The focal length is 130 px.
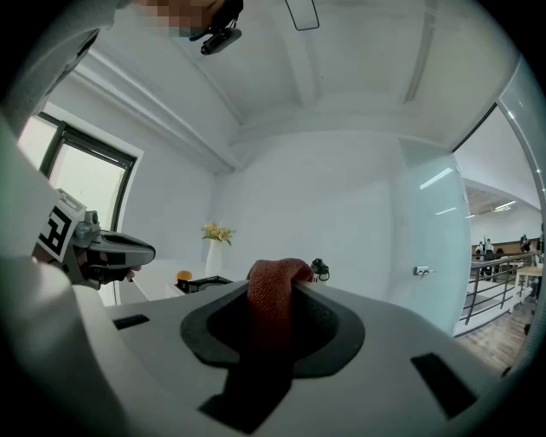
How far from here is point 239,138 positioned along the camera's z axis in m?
1.895

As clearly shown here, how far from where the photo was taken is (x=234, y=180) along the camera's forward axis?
1.668 metres

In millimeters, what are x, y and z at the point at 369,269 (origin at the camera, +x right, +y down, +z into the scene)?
(848, 451, 954)

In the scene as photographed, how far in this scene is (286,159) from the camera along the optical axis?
1440mm

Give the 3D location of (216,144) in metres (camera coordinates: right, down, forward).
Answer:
(-0.590, -0.779, 1.197)

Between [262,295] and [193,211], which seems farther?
[193,211]

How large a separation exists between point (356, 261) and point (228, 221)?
146.0cm

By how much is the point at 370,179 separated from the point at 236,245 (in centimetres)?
158.4

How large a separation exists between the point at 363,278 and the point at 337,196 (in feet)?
2.573

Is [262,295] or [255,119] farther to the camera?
[255,119]

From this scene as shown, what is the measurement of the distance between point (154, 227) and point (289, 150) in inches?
67.95

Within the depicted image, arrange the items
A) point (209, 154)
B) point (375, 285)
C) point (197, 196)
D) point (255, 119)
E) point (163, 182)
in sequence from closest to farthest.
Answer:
1. point (375, 285)
2. point (163, 182)
3. point (209, 154)
4. point (197, 196)
5. point (255, 119)

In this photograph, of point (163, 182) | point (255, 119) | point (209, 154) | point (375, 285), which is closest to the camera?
point (375, 285)

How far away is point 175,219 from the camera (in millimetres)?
1292

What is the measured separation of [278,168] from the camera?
4.778ft

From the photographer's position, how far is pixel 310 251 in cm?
117.4

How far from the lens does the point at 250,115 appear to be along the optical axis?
1968mm

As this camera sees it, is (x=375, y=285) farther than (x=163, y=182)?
No

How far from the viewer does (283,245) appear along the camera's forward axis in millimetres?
1275

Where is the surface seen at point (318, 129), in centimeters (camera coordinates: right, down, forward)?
(58.3, -113.1, 141.7)

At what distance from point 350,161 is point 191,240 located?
208.0cm

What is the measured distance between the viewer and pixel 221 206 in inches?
65.53

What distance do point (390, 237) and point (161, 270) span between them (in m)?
1.752
